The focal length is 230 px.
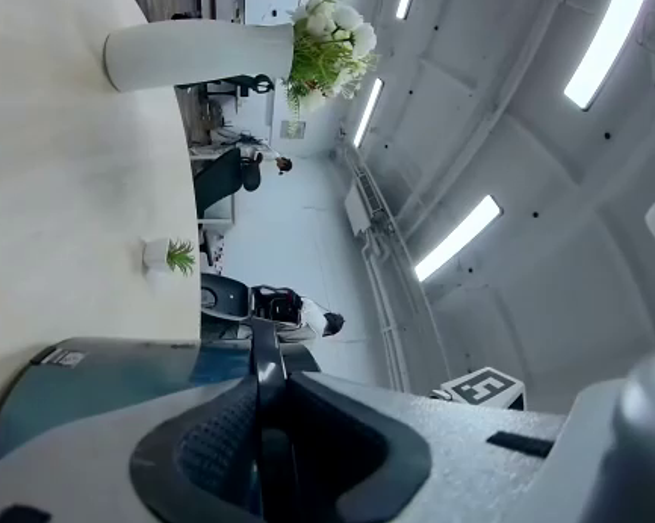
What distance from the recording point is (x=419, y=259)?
3787 mm

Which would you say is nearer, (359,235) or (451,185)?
(451,185)

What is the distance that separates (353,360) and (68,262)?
356.6 centimetres

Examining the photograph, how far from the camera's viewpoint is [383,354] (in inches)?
138.57

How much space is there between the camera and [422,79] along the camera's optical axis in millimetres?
3022

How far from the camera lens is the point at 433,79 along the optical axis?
286.4cm

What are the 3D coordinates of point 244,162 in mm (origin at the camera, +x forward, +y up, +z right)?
(1333, 648, -512)

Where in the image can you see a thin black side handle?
[263, 340]

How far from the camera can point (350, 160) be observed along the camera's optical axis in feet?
16.09

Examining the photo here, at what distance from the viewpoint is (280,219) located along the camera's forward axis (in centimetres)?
417.6

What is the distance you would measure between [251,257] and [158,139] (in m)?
3.35

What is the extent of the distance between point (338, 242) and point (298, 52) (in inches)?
162.16

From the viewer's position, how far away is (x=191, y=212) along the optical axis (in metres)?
0.64

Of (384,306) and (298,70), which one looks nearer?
(298,70)

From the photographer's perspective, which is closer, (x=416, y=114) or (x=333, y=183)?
(x=416, y=114)

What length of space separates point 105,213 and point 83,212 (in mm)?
45

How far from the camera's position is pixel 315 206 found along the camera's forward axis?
4649 mm

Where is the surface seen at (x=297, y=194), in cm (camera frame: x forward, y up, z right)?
(467.9, 142.0, -60.1)
